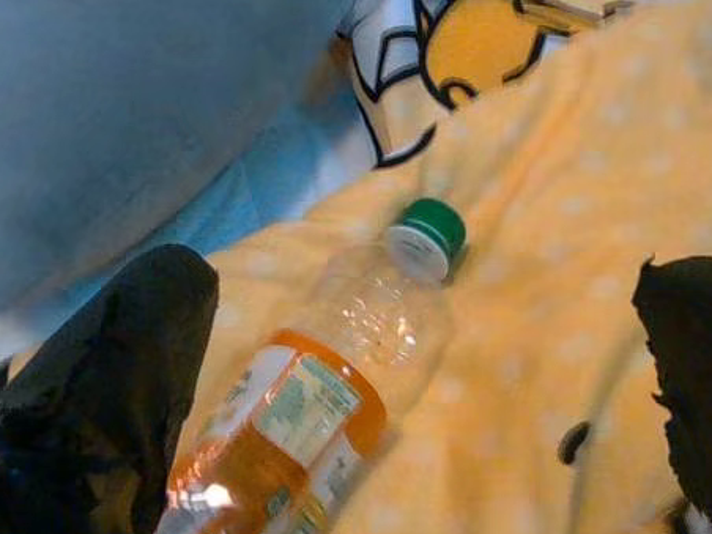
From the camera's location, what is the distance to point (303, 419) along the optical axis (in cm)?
22.2

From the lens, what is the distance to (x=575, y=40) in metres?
0.340

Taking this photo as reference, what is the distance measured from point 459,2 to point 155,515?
1.116 feet

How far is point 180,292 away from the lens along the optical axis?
8.9cm

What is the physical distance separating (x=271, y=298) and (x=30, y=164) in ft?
0.344

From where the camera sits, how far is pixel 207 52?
0.262 meters

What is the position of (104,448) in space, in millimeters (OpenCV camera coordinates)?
(-26, 19, 68)

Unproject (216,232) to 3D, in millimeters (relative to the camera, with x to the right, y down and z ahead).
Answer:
(-68, -17, 315)

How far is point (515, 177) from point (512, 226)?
0.094 feet

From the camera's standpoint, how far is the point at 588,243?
10.12 inches

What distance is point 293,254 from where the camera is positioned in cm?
28.9

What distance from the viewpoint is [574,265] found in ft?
0.828

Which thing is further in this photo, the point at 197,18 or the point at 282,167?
the point at 282,167

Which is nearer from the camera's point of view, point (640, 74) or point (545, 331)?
point (545, 331)

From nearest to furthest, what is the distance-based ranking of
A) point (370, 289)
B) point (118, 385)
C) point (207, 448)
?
point (118, 385) < point (207, 448) < point (370, 289)

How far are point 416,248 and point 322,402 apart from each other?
0.270 ft

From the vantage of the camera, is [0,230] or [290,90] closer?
[0,230]

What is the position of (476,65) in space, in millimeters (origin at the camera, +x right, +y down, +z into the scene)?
(66, -110, 338)

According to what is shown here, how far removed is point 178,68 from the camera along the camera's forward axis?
25.2 centimetres

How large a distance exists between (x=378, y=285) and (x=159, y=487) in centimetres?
19.6

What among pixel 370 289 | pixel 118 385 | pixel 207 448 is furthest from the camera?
pixel 370 289

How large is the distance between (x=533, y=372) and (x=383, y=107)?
6.57 inches

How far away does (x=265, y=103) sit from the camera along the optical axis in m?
0.290
